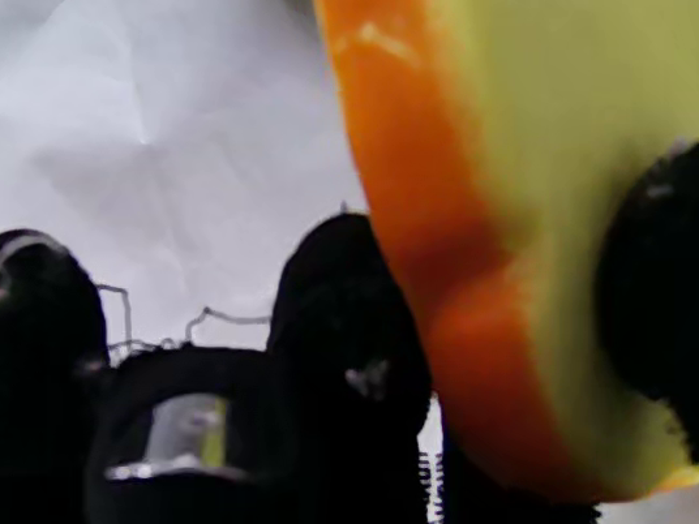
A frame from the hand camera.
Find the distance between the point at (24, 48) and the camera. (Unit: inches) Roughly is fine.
Maybe 29 inches.
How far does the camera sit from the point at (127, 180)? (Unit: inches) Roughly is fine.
About 30 inches from the camera.
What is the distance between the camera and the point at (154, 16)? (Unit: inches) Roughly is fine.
I'd say 31 inches.
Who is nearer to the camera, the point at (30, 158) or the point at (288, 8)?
The closer one is the point at (30, 158).
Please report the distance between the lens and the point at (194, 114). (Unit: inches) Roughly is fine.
The point at (194, 114) sits about 31 inches away.
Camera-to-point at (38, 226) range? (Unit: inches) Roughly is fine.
That's 28 inches.
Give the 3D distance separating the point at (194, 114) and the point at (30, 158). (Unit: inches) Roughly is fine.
Looks like 7 inches.
